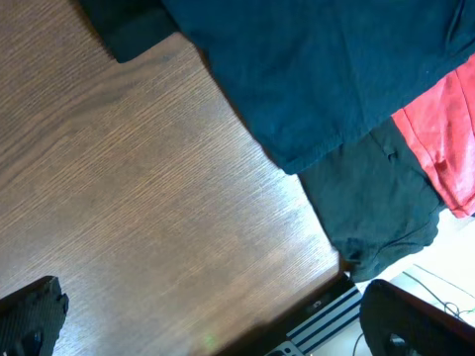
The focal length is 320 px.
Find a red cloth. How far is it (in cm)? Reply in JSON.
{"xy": [464, 124], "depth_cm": 31.5}
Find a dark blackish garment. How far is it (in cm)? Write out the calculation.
Position in the image: (378, 206)
Endpoints: (325, 230), (424, 172)
Size in pixels = √((424 − 325)² + (230 − 172)²) = 115 px
Real size ≈ 11.9 cm
Depth = focal length × real size ÷ size in pixels = 320 × 11.9 ÷ 115 = 33.1 cm
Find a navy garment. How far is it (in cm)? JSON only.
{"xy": [324, 63], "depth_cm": 25.9}
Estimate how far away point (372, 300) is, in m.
0.090
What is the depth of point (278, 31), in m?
0.245
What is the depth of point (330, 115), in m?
0.283
